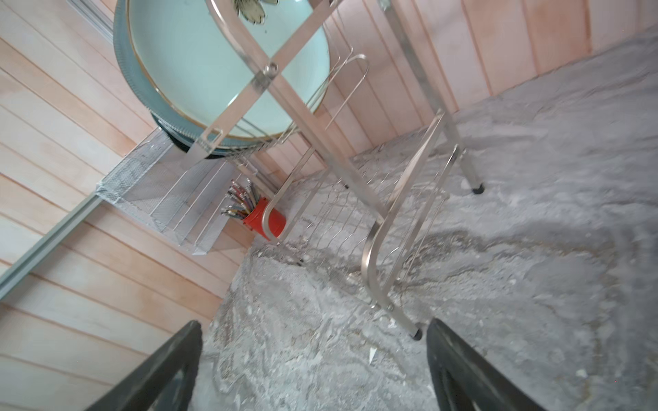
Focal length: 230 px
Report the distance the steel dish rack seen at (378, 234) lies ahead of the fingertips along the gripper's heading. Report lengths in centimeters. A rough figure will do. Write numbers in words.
fourteen centimetres
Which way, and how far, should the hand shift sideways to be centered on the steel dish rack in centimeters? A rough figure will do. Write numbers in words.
right seven centimetres
